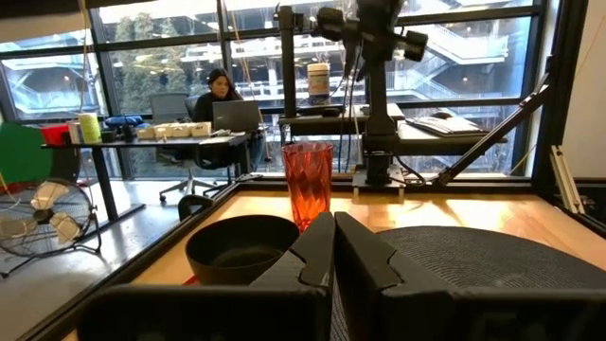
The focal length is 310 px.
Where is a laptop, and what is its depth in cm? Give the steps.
Pixel: (234, 113)
Edges: (214, 116), (258, 116)
Size in pixels = 258 − 214 = 44 px
True size ≈ 34.6 cm
Distance from the camera = focal length × true size / size in pixels = 310 × 34.6 / 44 = 243.8 cm
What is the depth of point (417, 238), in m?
0.52
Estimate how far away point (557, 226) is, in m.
0.55
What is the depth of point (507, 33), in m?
2.84
